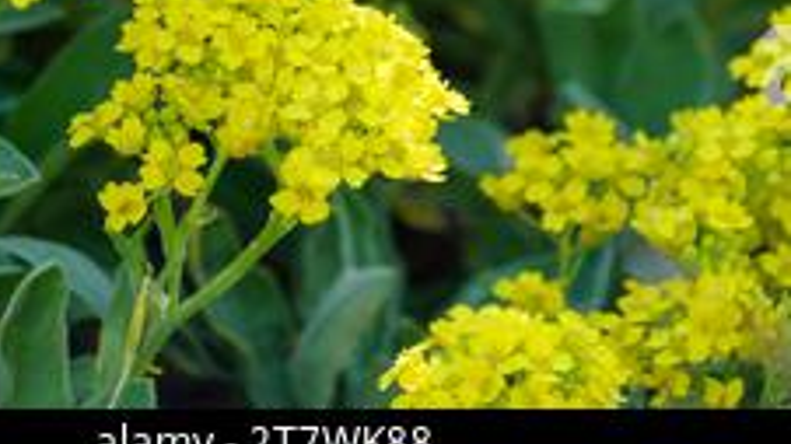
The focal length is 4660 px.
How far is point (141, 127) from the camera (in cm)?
51.4
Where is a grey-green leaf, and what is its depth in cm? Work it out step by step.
Position in the image: (33, 347)
Edge pixels: (29, 407), (47, 267)
Apparent size = √((47 - 29)² + (407 - 267)²) = 141 px
Actual size ≈ 1.6 cm
Distance = focal length × actual size / apparent size = 4660 × 1.6 / 141 = 52.9 cm
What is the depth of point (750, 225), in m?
0.527
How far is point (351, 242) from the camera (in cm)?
59.3
